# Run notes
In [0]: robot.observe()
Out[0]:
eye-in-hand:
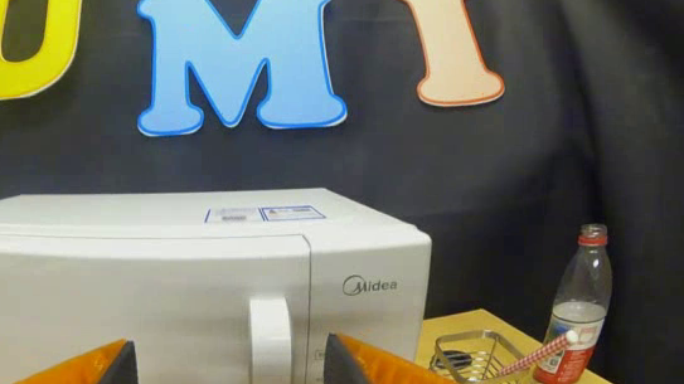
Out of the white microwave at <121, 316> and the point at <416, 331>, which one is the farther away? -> point at <416, 331>
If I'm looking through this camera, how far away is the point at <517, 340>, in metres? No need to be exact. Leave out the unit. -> 0.50
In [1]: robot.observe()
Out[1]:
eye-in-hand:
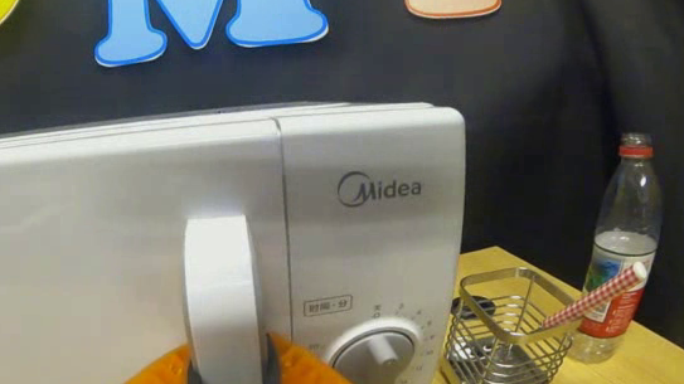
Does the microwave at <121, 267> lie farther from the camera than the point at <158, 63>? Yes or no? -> No.
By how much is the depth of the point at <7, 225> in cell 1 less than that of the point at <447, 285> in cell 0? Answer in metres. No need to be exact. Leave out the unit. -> 0.56
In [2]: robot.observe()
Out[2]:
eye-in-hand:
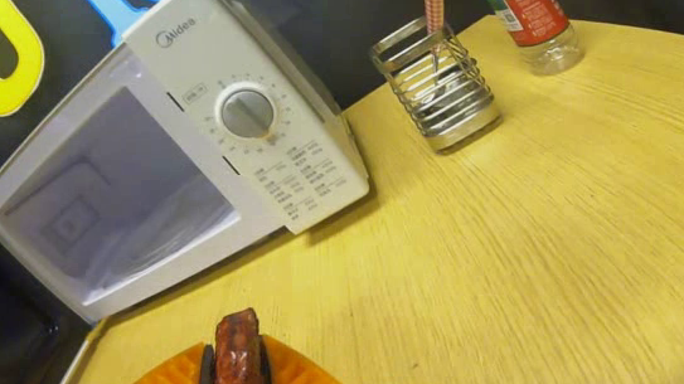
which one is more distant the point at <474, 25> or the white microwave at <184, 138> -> point at <474, 25>
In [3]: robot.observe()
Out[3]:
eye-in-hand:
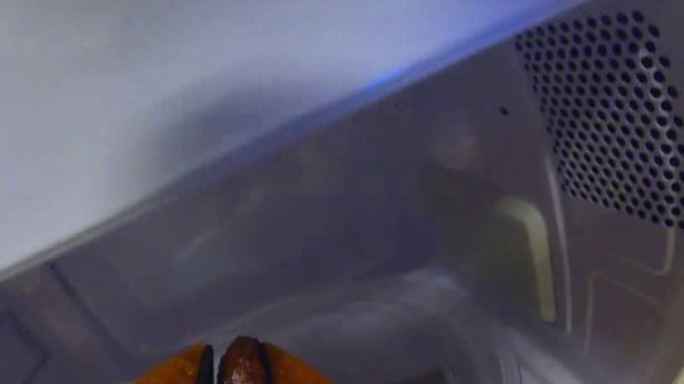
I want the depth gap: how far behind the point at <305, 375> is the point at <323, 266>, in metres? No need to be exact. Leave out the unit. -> 0.18
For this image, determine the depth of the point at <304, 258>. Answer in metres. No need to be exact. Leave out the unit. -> 0.29
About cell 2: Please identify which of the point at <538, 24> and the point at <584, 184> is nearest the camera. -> point at <584, 184>
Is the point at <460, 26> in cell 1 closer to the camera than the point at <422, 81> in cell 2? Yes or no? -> No.
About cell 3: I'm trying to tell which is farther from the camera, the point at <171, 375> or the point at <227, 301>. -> point at <227, 301>
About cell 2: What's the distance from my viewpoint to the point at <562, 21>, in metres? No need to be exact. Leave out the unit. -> 0.30
